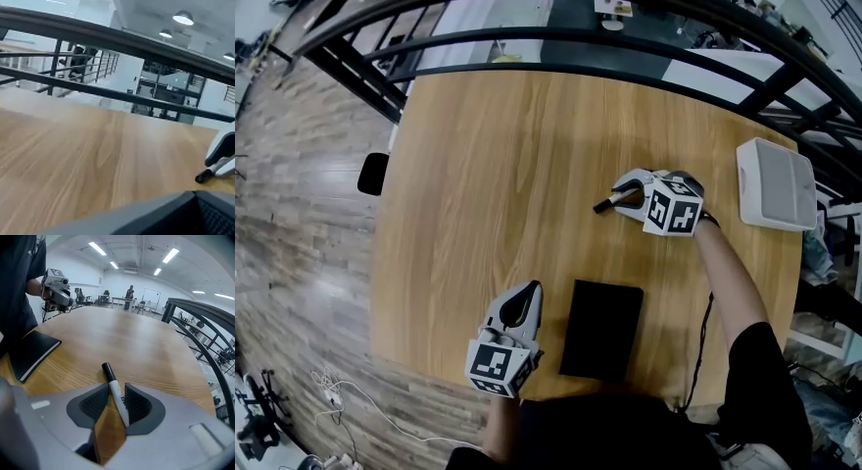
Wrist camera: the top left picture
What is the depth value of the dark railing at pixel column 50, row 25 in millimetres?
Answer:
633 mm
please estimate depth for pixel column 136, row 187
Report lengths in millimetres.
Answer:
252 mm
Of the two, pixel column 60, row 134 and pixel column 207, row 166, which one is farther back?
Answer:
pixel column 60, row 134
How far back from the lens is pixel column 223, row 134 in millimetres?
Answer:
302 mm
